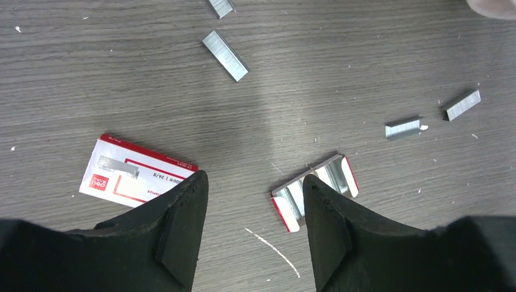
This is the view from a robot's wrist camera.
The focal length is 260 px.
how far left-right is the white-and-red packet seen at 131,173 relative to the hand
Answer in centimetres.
left: 8.2
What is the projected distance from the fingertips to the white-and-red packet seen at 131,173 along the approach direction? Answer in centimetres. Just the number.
1.7
